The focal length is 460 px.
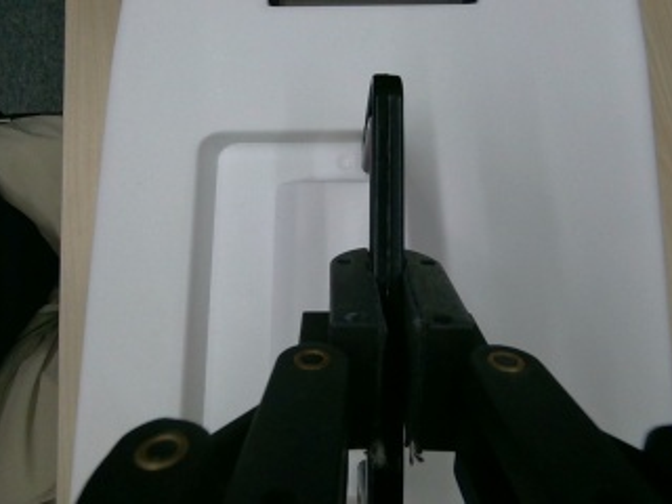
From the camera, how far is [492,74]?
4.83 inches

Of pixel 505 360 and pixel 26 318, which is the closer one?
pixel 505 360

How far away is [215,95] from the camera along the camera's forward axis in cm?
13.3

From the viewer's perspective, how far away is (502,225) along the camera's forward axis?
0.117 m

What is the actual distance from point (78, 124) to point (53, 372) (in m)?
0.227

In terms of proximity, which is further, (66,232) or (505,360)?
(66,232)

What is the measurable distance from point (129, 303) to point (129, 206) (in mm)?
28

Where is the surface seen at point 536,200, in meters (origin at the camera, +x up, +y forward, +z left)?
(0.013, 0.116, -0.051)

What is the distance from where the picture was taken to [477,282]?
116 mm

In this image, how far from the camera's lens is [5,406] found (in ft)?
1.294

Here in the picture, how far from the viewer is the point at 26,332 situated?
427 mm

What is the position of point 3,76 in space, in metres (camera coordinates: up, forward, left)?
(0.402, 1.036, 0.762)

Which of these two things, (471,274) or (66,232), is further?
(66,232)

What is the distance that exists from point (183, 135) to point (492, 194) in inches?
3.46

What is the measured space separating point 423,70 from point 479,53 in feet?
0.052

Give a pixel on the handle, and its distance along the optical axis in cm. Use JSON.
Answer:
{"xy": [387, 158], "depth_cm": 8.8}

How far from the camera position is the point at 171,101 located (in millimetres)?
134

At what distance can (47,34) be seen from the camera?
106.0 centimetres
